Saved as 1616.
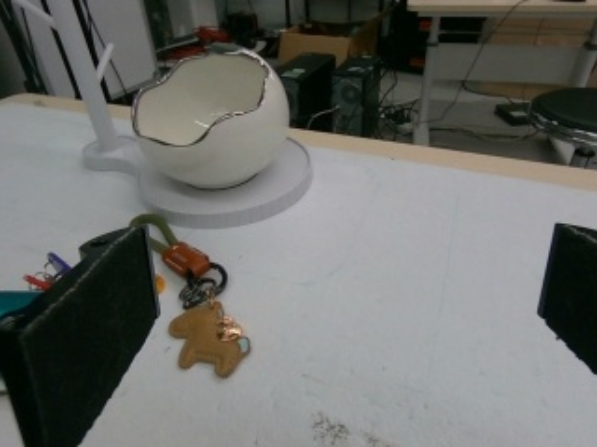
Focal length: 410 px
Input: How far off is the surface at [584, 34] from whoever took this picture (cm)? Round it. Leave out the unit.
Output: 153
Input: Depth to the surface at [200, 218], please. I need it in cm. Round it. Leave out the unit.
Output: 33
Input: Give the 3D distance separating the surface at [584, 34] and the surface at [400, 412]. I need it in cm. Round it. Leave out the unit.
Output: 188
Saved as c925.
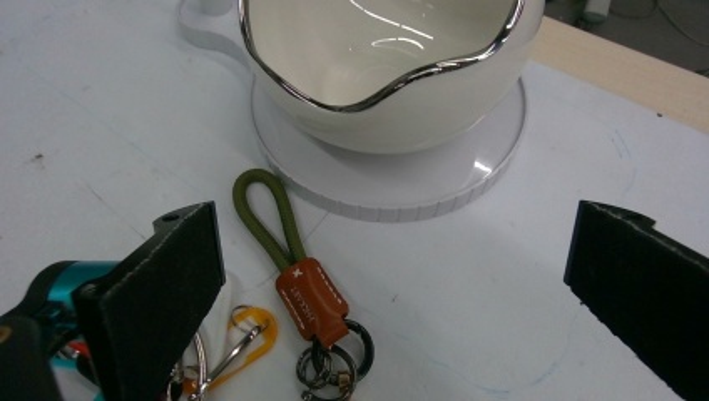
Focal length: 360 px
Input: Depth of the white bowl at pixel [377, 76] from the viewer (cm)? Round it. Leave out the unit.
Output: 22
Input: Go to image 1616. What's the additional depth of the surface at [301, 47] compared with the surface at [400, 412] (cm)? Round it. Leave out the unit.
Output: 231
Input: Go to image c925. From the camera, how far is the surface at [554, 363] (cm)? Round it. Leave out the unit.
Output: 16
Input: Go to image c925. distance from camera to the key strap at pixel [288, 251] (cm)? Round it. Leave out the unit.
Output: 19
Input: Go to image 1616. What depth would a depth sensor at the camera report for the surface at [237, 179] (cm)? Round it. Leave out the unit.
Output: 34
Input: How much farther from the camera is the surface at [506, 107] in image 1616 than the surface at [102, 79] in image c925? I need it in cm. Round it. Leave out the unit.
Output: 180
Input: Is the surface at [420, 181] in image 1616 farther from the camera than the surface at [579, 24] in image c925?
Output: No.
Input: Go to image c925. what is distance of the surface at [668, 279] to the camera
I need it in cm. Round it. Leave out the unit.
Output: 7
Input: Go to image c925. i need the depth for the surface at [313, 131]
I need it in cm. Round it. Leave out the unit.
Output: 17
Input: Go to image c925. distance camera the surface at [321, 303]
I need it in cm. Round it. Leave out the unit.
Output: 16
